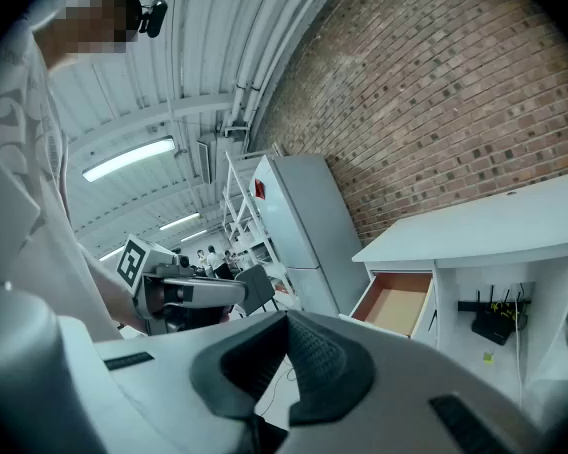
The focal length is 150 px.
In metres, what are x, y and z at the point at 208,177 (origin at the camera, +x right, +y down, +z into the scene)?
(-1.533, -1.018, 2.847)

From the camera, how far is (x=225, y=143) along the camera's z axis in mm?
2124

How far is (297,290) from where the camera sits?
4.432ft

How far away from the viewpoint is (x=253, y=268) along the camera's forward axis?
1.38 metres

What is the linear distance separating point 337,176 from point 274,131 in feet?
3.65

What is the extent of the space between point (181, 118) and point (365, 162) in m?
2.34

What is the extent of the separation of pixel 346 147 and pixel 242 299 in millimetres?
1303

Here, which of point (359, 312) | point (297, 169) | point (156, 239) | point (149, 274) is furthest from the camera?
point (156, 239)

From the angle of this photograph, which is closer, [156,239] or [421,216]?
[421,216]

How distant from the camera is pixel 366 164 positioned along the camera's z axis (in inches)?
39.87

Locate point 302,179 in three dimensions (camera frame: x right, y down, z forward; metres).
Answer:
(0.136, -0.352, 1.090)

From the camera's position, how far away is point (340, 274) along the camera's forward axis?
41.70 inches

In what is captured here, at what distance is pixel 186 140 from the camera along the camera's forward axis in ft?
6.67

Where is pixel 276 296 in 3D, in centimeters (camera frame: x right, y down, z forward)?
(-11.8, 106.8, 218.4)

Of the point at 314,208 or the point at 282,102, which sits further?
the point at 282,102

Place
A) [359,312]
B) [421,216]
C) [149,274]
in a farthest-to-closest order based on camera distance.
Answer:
[421,216] → [359,312] → [149,274]

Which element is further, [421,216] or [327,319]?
[421,216]

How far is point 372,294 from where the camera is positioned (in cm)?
63.5

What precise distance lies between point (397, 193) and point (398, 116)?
0.51 meters

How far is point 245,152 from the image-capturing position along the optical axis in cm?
248.2

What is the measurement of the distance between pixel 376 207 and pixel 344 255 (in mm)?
454

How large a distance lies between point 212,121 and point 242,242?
6.465ft

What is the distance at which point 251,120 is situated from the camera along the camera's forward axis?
1801 millimetres
